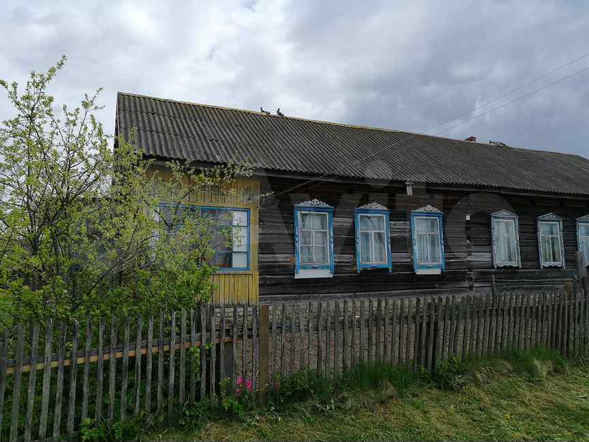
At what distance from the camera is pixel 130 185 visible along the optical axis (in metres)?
4.38

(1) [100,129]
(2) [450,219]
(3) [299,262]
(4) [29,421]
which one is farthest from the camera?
(2) [450,219]

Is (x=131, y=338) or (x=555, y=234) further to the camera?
(x=555, y=234)

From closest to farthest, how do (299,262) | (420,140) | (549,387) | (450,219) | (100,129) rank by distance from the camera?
(100,129), (549,387), (299,262), (450,219), (420,140)

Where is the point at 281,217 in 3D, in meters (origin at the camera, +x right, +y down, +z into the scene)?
(-0.32, -0.09, 9.09)

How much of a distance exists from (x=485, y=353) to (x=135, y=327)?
15.8 feet

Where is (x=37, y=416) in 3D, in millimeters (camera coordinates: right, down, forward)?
(-2535, 1924, 3686)

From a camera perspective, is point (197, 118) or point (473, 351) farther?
point (197, 118)

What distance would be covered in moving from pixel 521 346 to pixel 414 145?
32.6 ft

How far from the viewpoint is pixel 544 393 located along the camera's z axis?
484cm

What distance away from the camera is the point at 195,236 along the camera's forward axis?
4.46 metres

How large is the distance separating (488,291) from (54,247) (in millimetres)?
11628

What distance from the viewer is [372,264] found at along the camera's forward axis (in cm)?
988

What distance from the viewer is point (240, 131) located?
11.3 m

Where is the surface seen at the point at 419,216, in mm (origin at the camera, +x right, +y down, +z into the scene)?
(3591, -127, 10742)

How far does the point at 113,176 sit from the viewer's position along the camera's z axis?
404 centimetres

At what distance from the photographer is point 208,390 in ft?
13.5

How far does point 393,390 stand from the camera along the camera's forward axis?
4484 millimetres

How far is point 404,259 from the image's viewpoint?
10.3 meters

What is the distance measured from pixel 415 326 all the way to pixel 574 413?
195 cm

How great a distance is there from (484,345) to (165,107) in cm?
1062

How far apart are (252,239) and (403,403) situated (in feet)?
16.8

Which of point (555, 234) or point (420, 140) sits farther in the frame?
point (420, 140)
